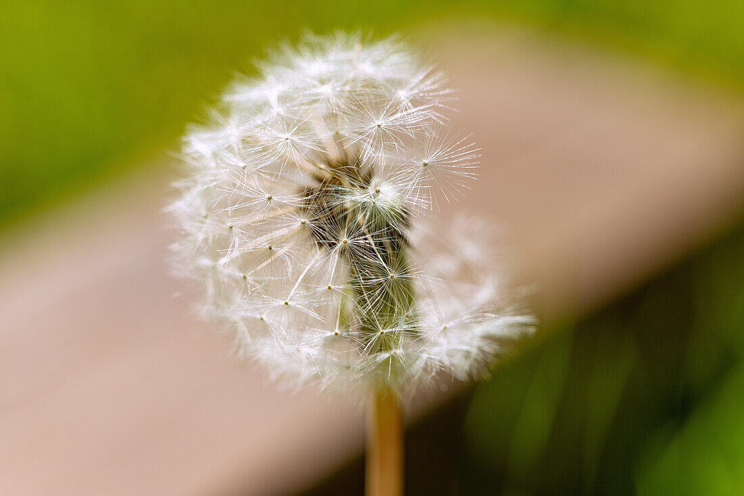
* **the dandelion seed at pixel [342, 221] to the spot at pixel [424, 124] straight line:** 1.4 cm
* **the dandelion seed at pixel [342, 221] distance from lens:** 10.5 cm
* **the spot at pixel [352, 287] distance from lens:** 10.6 cm
